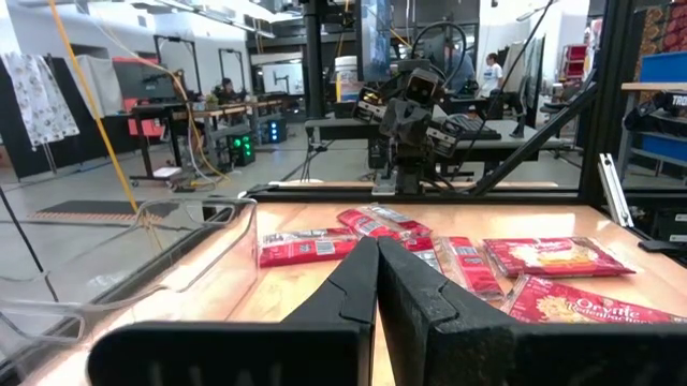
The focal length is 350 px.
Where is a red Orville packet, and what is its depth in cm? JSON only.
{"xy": [561, 256], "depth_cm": 47.3}
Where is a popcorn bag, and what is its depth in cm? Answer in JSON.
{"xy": [320, 245], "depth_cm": 54.5}
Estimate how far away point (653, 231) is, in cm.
69.3
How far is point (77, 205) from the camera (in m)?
3.578
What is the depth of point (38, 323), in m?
0.356
